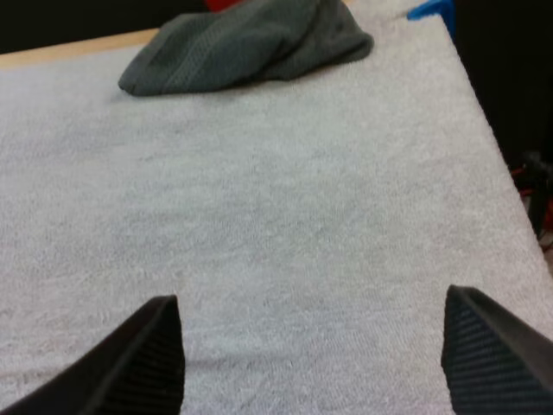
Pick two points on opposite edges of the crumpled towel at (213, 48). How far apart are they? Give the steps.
True span ≈ 25.6 cm
Edge pixels: (131, 61), (358, 26)
Apparent span = √((358 − 131)² + (61 − 26)²) = 230 px
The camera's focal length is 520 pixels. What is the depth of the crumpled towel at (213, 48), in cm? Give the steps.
Depth = focal length × true span ÷ apparent span = 520 × 25.6 ÷ 230 = 57.9 cm
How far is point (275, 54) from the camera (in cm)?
55.6
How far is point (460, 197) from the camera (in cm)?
42.3
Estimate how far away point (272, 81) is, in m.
0.576
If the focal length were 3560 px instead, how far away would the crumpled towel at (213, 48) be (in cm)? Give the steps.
Depth = focal length × true span ÷ apparent span = 3560 × 25.6 ÷ 230 = 396.2 cm
